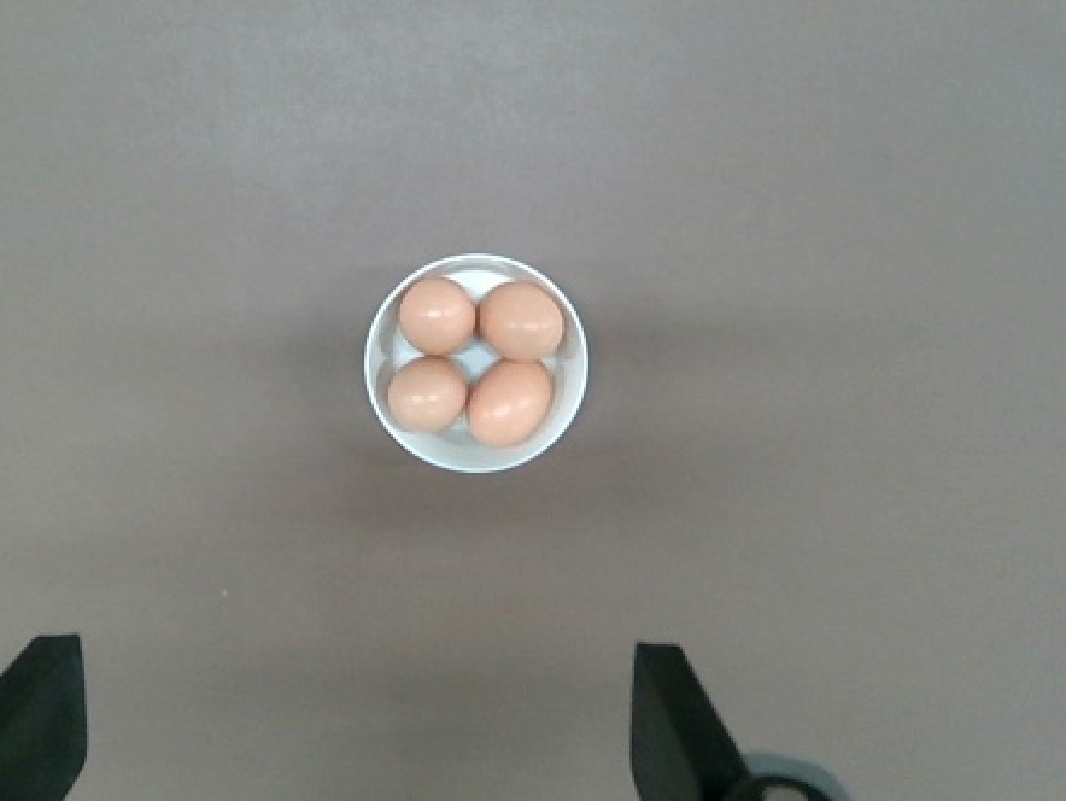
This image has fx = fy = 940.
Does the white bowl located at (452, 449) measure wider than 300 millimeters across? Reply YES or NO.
NO
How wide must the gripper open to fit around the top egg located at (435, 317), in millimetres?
~41 millimeters
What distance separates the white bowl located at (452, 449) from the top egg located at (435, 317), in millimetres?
~77 millimeters
